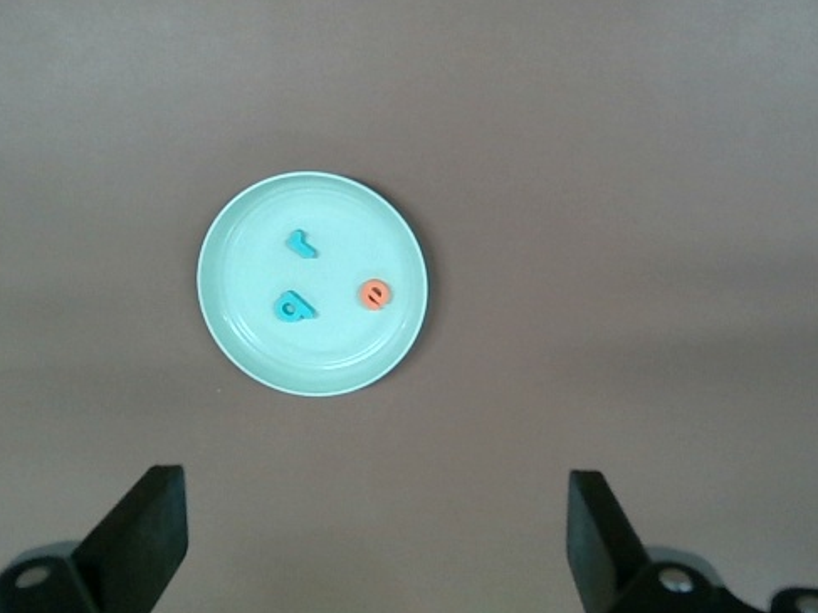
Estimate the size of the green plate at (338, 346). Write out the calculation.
Physical size: about 20.0 cm
Edges: (197, 283), (429, 283)
Size in pixels = 429 - 197 = 232 px
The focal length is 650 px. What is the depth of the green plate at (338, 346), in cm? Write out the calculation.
Depth = focal length * physical size / size in pixels = 650 * 20.0 / 232 = 56.0 cm
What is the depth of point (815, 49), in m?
0.524
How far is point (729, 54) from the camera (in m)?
0.528
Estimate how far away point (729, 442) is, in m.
0.592
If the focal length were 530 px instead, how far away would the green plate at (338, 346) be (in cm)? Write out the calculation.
Depth = focal length * physical size / size in pixels = 530 * 20.0 / 232 = 45.7 cm
